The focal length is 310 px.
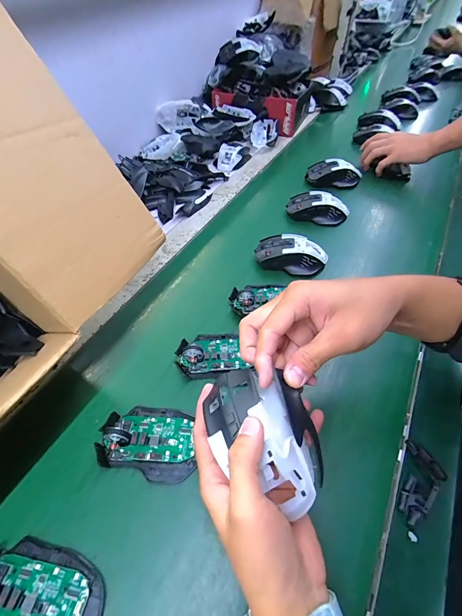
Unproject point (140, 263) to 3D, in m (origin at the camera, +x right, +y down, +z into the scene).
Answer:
(-0.109, -0.054, 0.370)

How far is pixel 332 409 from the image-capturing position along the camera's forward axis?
40.3 cm

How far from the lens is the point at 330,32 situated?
3.122 ft

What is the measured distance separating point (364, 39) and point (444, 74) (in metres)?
0.470

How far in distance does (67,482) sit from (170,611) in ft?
0.496

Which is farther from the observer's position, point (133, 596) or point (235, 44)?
point (235, 44)

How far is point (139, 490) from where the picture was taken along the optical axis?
314 mm

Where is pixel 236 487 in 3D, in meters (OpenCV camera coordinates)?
(0.003, 0.116, 0.200)

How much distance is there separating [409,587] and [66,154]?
0.517 meters

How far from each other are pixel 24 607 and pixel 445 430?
0.427 m

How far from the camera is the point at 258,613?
19.4 centimetres

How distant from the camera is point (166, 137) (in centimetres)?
78.8

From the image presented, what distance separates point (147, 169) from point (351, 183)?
1.446 ft

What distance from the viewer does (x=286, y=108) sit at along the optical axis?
0.799m

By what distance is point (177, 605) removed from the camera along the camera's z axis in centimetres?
25.6

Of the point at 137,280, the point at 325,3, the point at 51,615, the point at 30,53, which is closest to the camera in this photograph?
the point at 51,615

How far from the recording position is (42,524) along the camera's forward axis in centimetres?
29.3

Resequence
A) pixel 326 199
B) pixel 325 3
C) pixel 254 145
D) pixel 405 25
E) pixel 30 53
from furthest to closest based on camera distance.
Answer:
pixel 405 25 → pixel 325 3 → pixel 254 145 → pixel 326 199 → pixel 30 53

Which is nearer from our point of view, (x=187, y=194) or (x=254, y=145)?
(x=187, y=194)

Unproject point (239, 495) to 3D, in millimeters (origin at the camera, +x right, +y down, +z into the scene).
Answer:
(5, 120, 198)

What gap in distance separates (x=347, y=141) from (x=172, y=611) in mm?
963

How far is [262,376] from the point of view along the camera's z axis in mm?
244

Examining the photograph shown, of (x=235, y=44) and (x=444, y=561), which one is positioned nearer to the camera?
(x=444, y=561)
